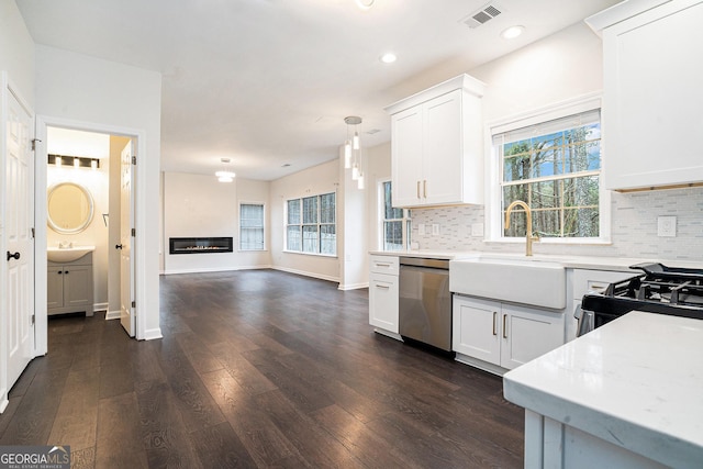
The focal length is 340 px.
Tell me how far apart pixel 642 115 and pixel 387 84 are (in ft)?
7.98

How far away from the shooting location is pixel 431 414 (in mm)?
2033

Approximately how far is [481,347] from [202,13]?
10.9 ft

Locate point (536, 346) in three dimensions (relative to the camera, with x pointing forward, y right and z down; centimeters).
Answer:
(235, 126, 77)

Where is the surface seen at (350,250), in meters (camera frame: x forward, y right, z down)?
(6.67, -0.01, 0.32)

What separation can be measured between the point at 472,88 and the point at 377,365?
2.62 m

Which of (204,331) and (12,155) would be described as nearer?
(12,155)

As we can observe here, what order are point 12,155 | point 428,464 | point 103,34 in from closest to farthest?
point 428,464 → point 12,155 → point 103,34

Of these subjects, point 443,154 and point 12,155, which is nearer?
point 12,155

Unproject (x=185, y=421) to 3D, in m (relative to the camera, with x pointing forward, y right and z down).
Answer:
(1.98, -0.96, 1.07)

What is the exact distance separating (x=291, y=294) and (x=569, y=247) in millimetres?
4367

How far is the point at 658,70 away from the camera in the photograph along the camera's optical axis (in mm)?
2055

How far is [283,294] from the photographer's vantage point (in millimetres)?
5957

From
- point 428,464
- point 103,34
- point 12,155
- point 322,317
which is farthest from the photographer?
point 322,317

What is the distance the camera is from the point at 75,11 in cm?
259

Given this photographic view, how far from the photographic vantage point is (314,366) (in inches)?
109

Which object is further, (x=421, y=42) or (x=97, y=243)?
(x=97, y=243)

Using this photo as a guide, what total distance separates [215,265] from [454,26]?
8.67 metres

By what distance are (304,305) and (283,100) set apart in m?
2.84

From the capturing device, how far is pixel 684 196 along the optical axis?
7.13 feet

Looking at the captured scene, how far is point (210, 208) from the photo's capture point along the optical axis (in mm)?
9539

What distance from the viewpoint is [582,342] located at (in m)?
0.67

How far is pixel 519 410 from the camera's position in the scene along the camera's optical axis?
82.1 inches
